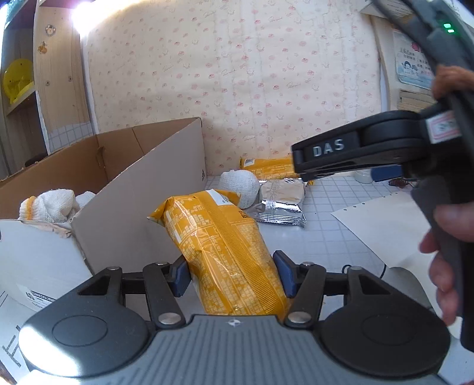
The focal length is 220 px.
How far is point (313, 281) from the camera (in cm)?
8.5
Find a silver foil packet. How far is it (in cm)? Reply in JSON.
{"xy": [282, 197], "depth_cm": 27.4}
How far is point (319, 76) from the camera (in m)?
0.295
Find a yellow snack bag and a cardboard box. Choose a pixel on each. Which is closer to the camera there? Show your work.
Yellow snack bag: pixel (234, 273), depth ≈ 10.9 cm
Cardboard box: pixel (134, 167), depth ≈ 14.0 cm
Comparison: 10.9 < 14.0
Closer to the camera: yellow snack bag
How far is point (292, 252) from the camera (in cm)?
22.3
